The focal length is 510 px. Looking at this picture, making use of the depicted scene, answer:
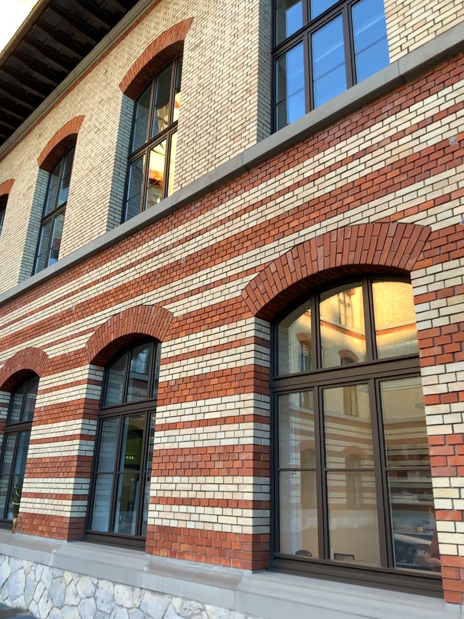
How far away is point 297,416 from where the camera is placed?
16.0ft

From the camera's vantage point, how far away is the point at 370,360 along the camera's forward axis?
441 centimetres

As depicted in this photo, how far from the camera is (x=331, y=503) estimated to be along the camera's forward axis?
14.6 ft

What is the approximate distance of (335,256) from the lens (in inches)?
186

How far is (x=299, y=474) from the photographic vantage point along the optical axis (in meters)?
4.67

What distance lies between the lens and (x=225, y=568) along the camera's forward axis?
453 centimetres

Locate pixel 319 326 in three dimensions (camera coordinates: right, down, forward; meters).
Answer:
(0.84, 0.23, 4.92)

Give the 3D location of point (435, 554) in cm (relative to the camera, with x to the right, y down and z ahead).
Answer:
(138, 169, 346)

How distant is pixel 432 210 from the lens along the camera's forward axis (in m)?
4.10

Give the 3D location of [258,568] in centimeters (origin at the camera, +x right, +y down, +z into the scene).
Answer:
(24, 229, 443)

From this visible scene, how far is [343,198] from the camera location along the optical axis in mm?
4816

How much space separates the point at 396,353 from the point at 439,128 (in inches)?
74.9

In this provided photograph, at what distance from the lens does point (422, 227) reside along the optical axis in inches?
163

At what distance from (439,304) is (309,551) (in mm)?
2341

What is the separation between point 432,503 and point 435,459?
0.95ft
